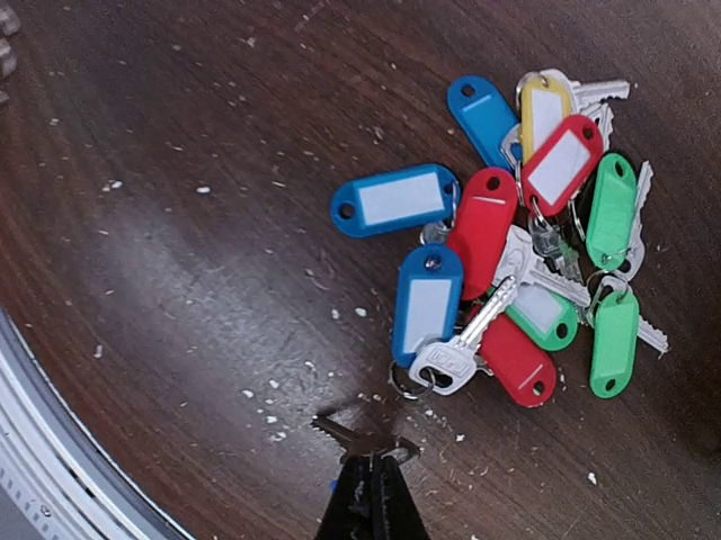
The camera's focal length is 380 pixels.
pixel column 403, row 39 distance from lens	13.9 cm
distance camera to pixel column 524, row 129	13.0 cm
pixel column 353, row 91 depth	14.2 cm
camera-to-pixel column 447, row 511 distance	14.9 cm
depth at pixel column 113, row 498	16.6 cm
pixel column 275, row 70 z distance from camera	14.4 cm
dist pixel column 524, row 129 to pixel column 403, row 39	6.2 cm
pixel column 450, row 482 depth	14.8 cm
